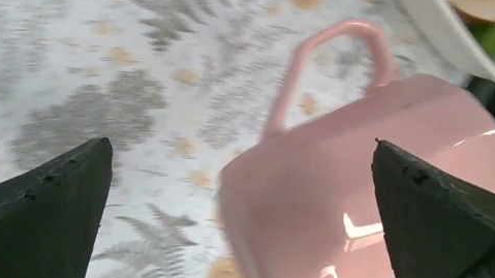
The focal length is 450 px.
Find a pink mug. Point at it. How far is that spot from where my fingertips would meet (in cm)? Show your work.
Where the fingertips would meet: at (238, 147), depth ≈ 14.9 cm
Pink mug: at (299, 213), depth ≈ 16.8 cm
Ahead = object depth - fingertip depth = 16.8 - 14.9 = 1.9 cm
Right of the fingertips ≈ 2.3 cm
Down from the fingertips ≈ 2.7 cm
Distance = sqrt(ahead^2 + right^2 + down^2) = sqrt(1.9^2 + 2.3^2 + 2.7^2) = 4.0 cm
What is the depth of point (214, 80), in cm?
41.0
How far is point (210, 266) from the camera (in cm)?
41.0
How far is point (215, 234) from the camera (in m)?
0.412
